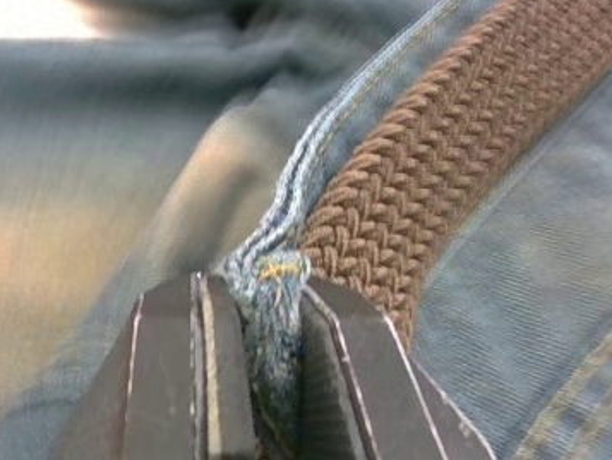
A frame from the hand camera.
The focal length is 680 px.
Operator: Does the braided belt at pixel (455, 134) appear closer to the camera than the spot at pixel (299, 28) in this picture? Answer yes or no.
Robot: yes
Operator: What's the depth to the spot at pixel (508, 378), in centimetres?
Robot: 12.3 centimetres
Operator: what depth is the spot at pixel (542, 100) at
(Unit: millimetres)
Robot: 152 millimetres
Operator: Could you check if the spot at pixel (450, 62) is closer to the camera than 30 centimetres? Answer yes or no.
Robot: yes
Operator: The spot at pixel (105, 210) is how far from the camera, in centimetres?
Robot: 14.4 centimetres
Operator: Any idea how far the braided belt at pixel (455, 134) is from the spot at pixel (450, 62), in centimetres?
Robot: 1.5 centimetres
